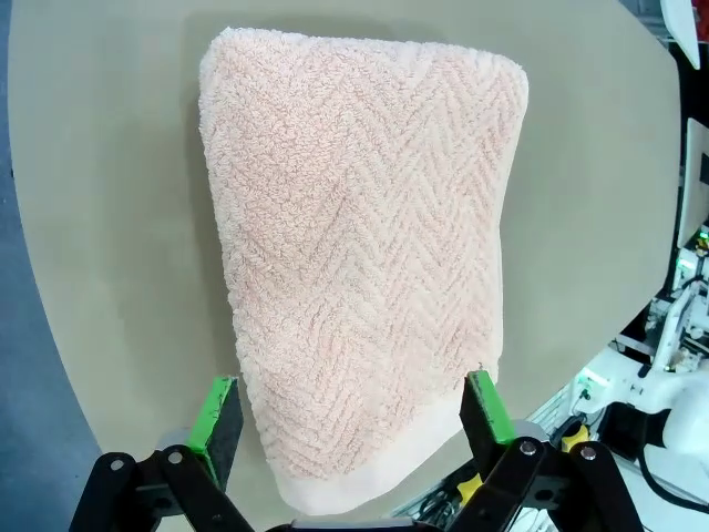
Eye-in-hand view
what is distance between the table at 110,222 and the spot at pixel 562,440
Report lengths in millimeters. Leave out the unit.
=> 1175
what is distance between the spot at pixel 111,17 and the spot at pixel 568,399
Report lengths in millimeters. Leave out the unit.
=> 1127
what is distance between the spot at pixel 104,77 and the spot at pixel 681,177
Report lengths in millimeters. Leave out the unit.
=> 1933
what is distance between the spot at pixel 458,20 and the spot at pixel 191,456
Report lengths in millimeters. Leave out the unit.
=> 317
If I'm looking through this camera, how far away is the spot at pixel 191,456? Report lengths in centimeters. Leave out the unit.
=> 9.5
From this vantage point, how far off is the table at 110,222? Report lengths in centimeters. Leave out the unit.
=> 17.2
